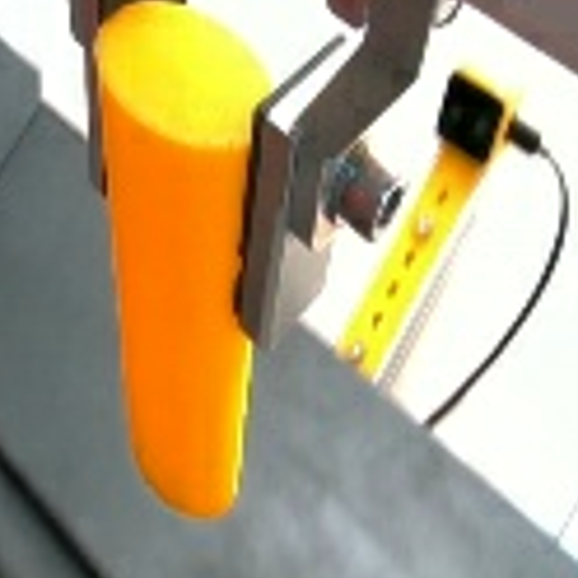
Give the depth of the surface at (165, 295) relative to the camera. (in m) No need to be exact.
0.13
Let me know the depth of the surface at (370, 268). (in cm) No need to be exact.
60
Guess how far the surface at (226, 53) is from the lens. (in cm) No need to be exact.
13
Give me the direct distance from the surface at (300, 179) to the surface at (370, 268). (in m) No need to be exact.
0.49
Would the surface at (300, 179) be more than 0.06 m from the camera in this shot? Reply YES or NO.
YES
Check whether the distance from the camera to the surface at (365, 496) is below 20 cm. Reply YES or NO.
NO
